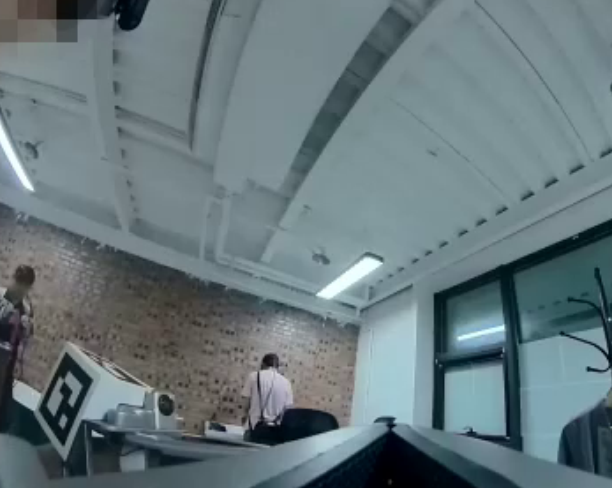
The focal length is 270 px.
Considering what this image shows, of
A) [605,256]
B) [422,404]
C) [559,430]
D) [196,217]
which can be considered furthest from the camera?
[196,217]

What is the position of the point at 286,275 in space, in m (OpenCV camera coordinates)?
(-0.246, 0.386, 3.382)

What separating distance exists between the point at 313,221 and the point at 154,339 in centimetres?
226.2

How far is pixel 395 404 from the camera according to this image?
2.42 m

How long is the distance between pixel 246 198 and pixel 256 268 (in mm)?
933

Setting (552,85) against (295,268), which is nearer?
(552,85)

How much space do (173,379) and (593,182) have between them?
442.1 cm

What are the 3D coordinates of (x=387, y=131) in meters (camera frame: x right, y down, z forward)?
(0.519, -0.802, 1.779)

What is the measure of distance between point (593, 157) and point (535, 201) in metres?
0.59

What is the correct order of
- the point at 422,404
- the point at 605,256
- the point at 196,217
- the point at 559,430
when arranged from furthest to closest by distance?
the point at 196,217 → the point at 422,404 → the point at 605,256 → the point at 559,430

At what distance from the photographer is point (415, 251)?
279.6 cm

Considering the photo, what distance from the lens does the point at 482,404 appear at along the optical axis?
172.9 centimetres

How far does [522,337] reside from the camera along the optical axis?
5.563ft

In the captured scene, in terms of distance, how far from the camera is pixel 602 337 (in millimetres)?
1033

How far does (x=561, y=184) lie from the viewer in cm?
146.6

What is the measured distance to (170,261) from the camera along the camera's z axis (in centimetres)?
345.2

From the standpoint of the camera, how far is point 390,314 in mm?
3240

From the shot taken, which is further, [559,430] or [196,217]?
[196,217]

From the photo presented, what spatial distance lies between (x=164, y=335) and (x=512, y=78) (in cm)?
393.3

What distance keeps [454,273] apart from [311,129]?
1998 mm

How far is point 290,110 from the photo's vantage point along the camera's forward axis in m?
1.50

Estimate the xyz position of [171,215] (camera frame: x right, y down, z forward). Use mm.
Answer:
(-1620, -367, 3322)
